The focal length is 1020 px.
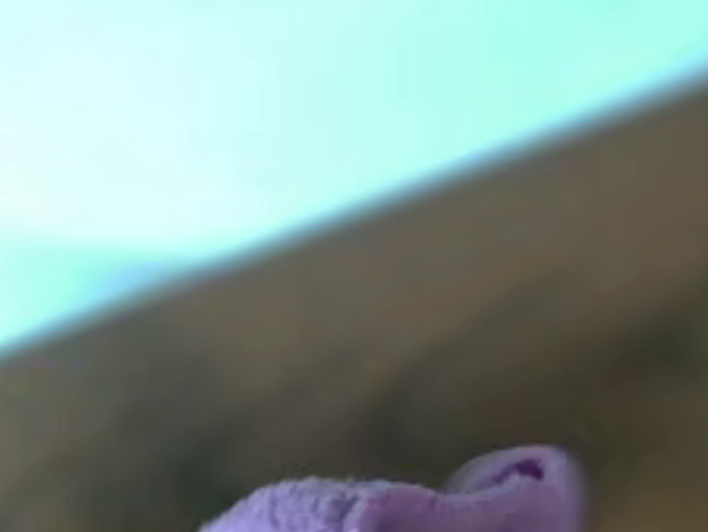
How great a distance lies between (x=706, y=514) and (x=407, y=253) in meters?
0.16

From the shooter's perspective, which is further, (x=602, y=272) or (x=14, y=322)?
(x=14, y=322)

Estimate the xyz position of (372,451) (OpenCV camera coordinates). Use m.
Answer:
(0.007, 0.070, 0.382)

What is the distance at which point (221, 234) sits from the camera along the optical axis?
480 mm

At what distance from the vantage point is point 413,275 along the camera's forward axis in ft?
1.36

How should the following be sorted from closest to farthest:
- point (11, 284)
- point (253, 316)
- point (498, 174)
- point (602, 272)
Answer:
1. point (602, 272)
2. point (498, 174)
3. point (253, 316)
4. point (11, 284)

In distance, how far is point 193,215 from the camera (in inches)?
18.80

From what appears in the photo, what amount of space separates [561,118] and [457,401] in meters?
0.12

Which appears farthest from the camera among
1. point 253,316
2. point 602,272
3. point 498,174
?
point 253,316

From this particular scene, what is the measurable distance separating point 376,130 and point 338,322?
8.3 cm

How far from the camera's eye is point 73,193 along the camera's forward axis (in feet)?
1.55

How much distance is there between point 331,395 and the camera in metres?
0.41

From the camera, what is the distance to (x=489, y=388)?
1.213 feet

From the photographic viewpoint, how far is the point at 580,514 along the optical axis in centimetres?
32.8

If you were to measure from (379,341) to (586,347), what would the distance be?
8.7cm

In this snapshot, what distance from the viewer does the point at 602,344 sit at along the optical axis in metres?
0.35

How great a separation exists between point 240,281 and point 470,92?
13.3 centimetres

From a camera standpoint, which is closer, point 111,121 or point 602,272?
point 602,272

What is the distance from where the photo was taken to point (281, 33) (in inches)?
15.98

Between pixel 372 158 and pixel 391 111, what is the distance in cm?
2.5

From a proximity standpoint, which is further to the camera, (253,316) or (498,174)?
(253,316)

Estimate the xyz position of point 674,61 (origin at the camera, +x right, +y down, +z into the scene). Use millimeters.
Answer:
(124, -78, 396)

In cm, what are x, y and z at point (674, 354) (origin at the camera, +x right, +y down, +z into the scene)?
(10.7, 3.0, 34.0)
